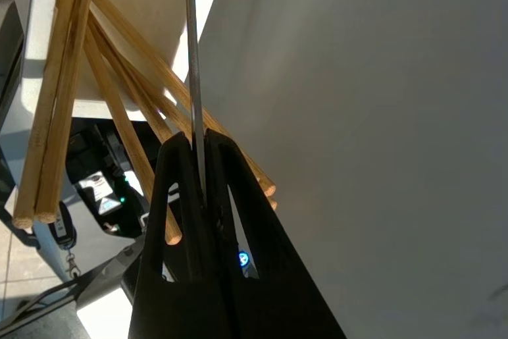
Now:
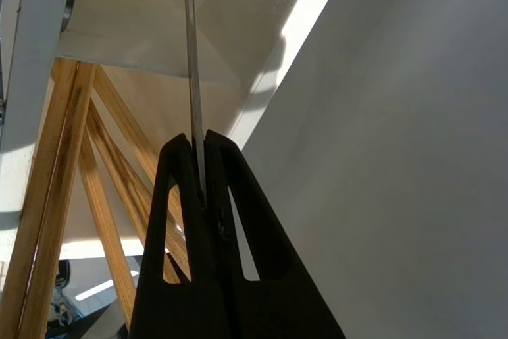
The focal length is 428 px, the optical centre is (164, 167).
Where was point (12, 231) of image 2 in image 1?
[35, 79]
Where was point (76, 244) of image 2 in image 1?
[84, 106]
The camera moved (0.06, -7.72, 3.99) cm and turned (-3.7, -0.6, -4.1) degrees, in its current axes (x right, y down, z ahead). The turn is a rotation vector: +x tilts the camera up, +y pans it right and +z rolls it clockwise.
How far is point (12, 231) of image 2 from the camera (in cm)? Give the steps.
Same point in image 1: (35, 79)
Lens distortion: small
Corrected for the turn = (35, 79) rotated by (3.7, 0.6, 4.1) degrees = (46, 41)
Parallax in y = 41 - 231 = -190 px
Pixels from centre = 41 - 167 = -126 px
Depth = (focal length × move down - pixels from centre × move ahead) / parallax = (428 × (-7.72) - (-126) × 3.99) / (-190) = (-3304.16 - (-502.74)) / (-190) = -2801.42 / (-190) = 14.7 cm
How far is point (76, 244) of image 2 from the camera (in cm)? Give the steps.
Same point in image 1: (84, 106)
Lens distortion: small
Corrected for the turn = (84, 106) rotated by (3.7, 0.6, 4.1) degrees = (93, 72)
Parallax in y = 72 - 244 = -172 px
Pixels from centre = 72 - 167 = -95 px
Depth = (focal length × move down - pixels from centre × move ahead) / parallax = (428 × (-7.72) - (-95) × 3.99) / (-172) = (-3304.16 - (-379.05)) / (-172) = -2925.11 / (-172) = 17.0 cm
